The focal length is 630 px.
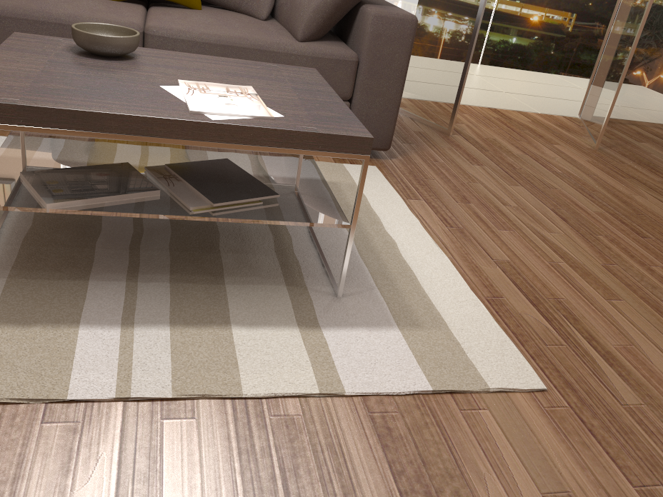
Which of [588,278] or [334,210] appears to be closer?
[334,210]

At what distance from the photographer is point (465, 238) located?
270 cm

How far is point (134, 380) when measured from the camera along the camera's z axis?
157 centimetres

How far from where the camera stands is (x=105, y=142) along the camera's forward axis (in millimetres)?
2256

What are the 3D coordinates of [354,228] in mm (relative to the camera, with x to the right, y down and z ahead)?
(70, -63, 1970)

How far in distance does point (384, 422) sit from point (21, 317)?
1.02 metres

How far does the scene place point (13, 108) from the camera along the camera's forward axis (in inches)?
62.5

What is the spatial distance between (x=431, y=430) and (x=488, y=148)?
2.76m

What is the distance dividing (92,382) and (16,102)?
0.73 m

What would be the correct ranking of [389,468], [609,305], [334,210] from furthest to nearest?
[609,305] > [334,210] > [389,468]

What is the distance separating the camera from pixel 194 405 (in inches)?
60.7

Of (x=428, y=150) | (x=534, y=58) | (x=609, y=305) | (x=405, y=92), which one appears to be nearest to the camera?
(x=609, y=305)

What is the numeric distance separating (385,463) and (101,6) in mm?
2531

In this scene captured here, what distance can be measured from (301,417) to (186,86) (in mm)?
1069

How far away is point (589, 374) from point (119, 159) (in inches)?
65.6

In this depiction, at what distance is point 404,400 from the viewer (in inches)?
66.4

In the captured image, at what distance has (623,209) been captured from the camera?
3.39m

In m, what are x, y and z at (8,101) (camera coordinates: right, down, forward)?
(-0.81, -0.37, 1.59)

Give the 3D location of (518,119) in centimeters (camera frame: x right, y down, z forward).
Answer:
(143, -99, 488)

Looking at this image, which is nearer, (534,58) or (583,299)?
(583,299)

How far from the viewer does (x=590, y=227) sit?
3.07 metres

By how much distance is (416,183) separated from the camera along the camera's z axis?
3222mm

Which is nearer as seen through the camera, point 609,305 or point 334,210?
point 334,210
